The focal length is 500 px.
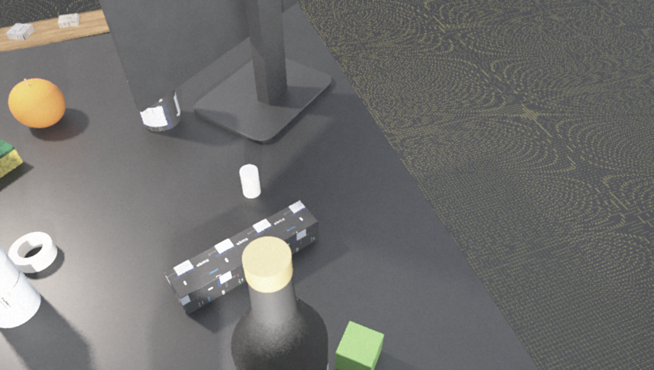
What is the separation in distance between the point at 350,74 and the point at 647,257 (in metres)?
1.231

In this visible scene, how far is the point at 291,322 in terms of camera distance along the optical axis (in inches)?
13.53

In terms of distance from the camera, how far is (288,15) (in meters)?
1.099

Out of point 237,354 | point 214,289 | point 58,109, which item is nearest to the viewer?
point 237,354

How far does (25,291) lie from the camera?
0.587 metres

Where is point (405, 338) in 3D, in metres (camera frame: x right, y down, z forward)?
(0.093, 0.181, 0.586)

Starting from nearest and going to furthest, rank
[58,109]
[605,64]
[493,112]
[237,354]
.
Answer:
[237,354] → [58,109] → [493,112] → [605,64]

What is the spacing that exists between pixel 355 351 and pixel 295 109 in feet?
1.511

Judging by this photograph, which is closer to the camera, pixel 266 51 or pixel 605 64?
pixel 266 51

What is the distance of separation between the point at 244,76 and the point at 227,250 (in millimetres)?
416

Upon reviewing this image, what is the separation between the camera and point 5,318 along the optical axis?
58.1cm

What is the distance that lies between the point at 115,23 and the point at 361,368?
0.474 metres

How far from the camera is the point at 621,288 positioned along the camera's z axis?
53.80 inches

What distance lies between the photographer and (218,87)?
903mm

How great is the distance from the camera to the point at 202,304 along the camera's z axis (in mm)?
612

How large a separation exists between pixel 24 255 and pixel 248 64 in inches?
19.89

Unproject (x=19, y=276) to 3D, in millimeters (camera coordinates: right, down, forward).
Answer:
(-357, 106, 577)

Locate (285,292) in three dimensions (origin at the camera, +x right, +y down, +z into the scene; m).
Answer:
(-0.026, 0.069, 0.316)

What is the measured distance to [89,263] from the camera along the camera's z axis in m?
0.657

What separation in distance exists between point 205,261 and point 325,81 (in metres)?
0.443

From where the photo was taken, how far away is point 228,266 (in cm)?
60.7
